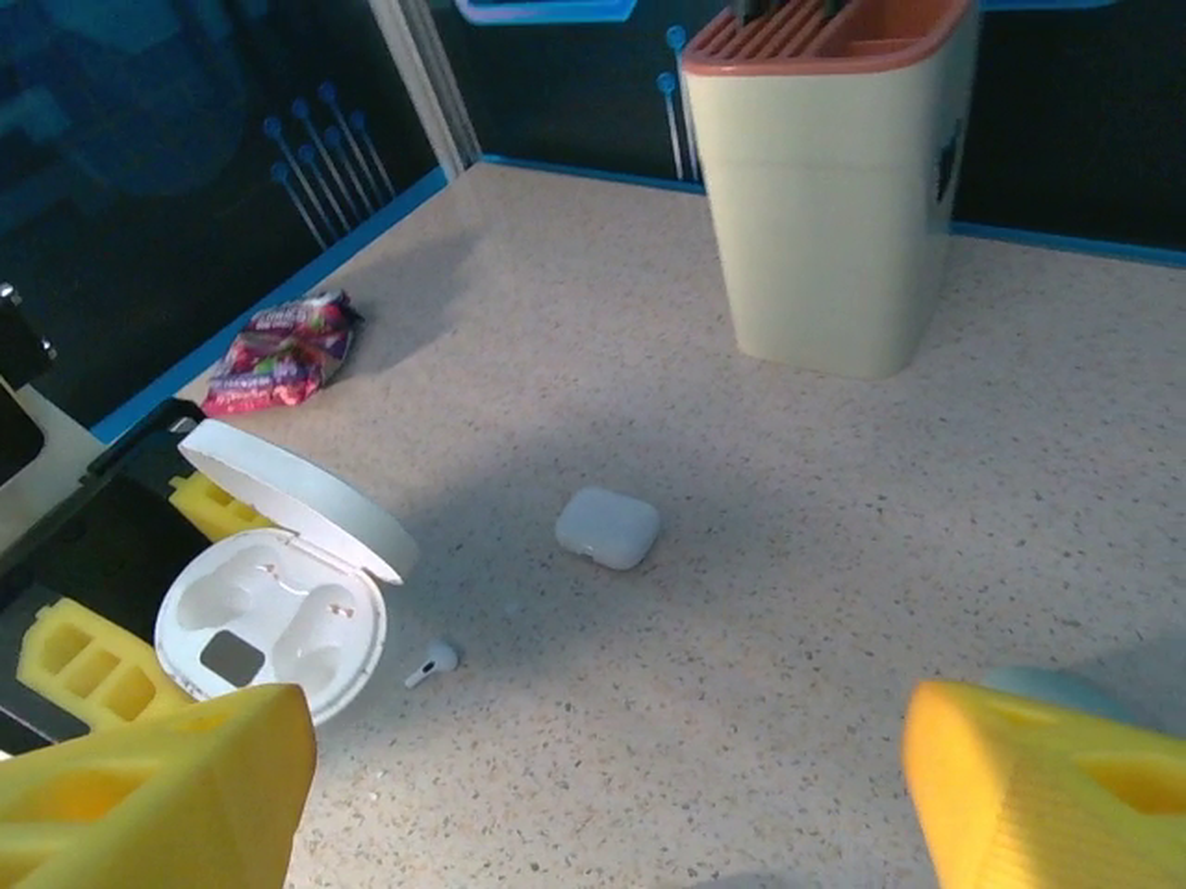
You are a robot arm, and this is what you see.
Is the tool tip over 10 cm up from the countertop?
yes
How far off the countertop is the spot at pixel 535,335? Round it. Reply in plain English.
It's 0 cm up.
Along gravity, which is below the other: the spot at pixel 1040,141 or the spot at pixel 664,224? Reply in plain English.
It's the spot at pixel 664,224.
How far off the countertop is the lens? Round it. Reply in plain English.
It's 35 cm up.
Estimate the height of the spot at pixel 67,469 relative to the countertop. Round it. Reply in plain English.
It's 24 cm up.
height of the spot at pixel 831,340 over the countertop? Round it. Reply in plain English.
Its height is 3 cm.
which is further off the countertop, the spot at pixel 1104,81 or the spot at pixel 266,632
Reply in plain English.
The spot at pixel 266,632 is higher.
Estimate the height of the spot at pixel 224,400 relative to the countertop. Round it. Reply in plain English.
Its height is 3 cm.
